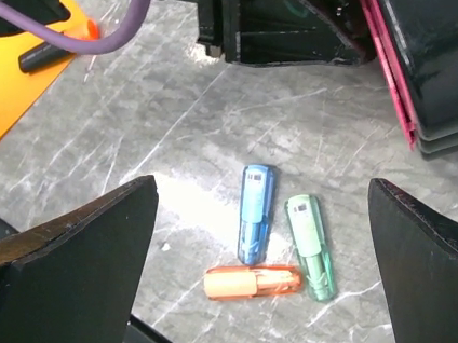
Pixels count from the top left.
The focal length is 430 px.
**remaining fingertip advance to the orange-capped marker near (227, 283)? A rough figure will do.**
approx. 5 cm

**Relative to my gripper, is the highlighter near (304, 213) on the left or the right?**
right

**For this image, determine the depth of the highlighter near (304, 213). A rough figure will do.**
approx. 35 cm

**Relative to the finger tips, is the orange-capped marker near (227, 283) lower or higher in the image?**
lower

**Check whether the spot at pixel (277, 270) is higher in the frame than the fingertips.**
no

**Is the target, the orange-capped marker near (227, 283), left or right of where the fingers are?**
left

